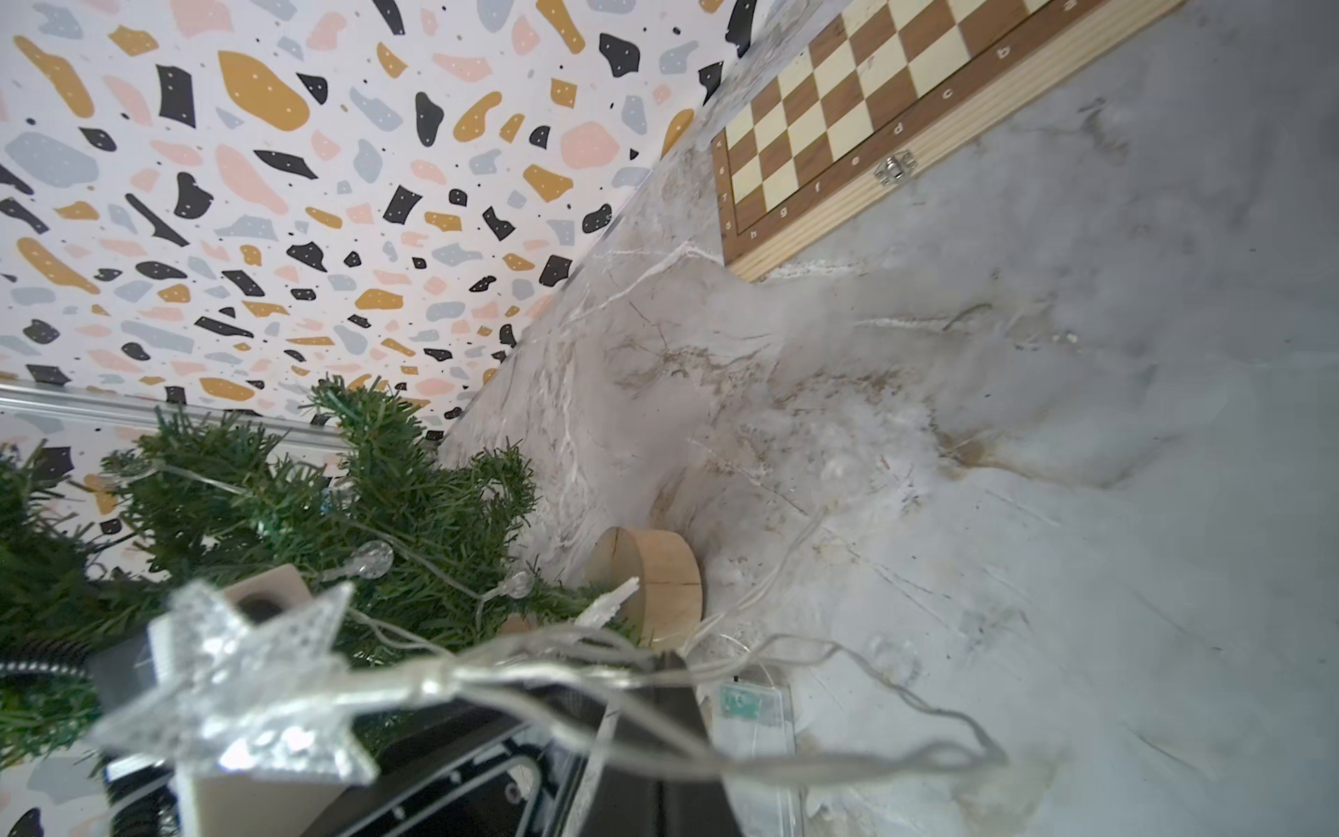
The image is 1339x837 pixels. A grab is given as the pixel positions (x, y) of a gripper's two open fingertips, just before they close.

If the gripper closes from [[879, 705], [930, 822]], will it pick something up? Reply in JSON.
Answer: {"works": true}

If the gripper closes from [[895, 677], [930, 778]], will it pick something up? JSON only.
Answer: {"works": false, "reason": "off_balance"}

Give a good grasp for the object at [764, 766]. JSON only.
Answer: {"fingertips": [[835, 727], [855, 812]]}

